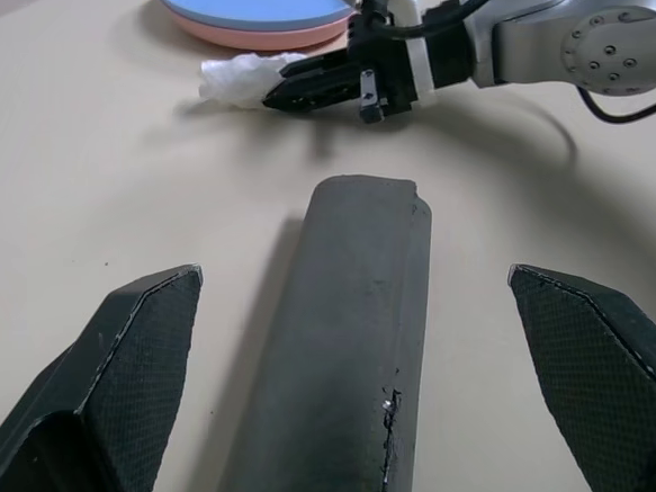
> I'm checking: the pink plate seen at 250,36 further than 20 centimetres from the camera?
Yes.
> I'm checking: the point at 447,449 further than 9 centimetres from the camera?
Yes.
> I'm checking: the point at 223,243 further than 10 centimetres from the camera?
Yes.
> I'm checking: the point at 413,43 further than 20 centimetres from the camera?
Yes.
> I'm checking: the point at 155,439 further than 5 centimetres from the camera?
Yes.
